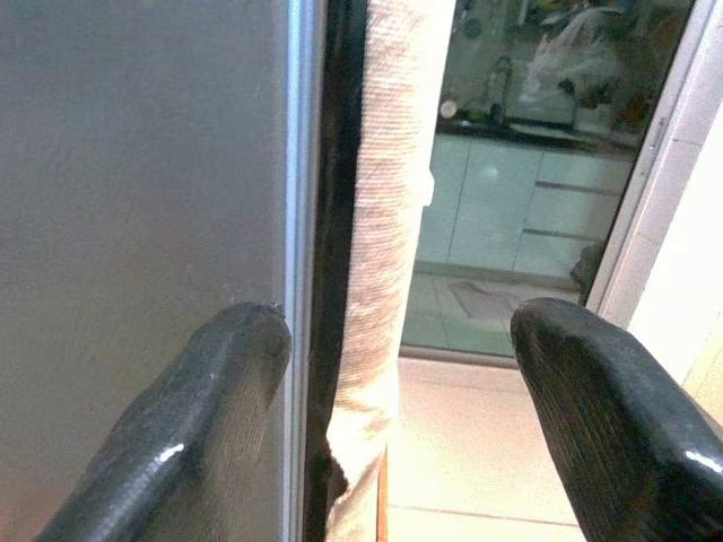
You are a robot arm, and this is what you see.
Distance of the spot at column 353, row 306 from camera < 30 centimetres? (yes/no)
Yes.

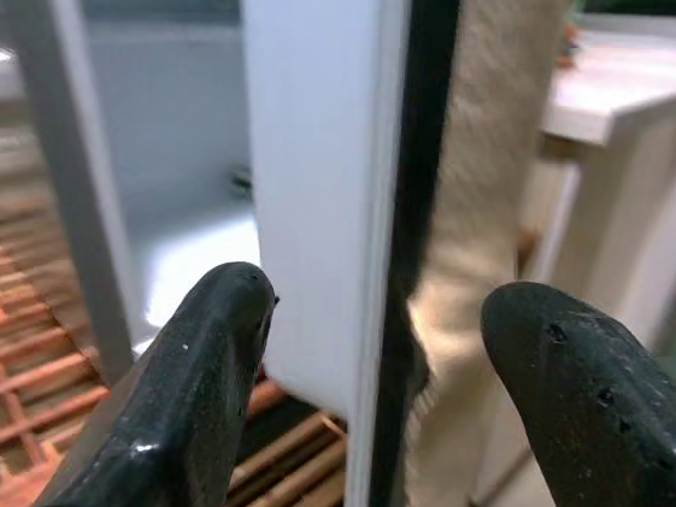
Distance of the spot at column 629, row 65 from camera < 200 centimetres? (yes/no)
Yes.

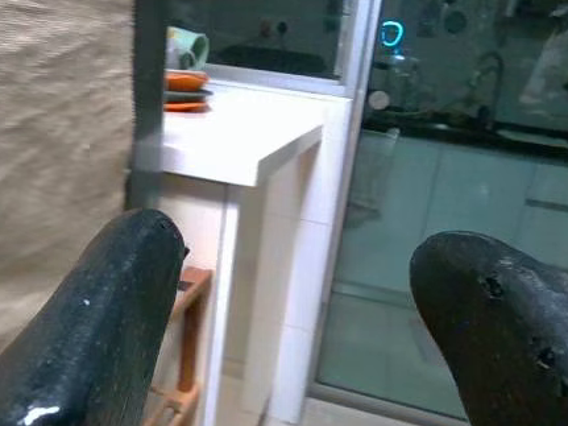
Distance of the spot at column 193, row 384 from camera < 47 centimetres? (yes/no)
No.

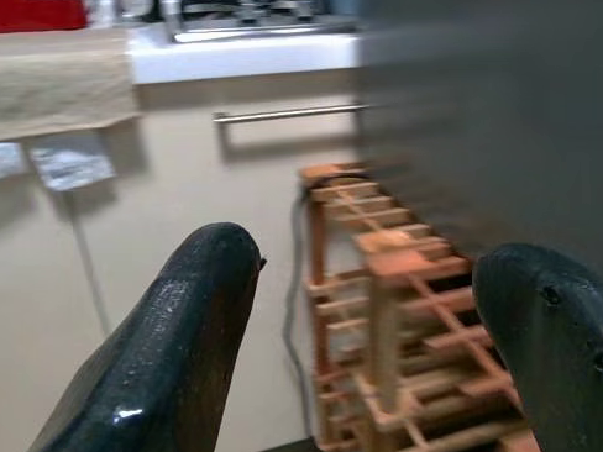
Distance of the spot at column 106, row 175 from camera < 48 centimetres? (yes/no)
No.

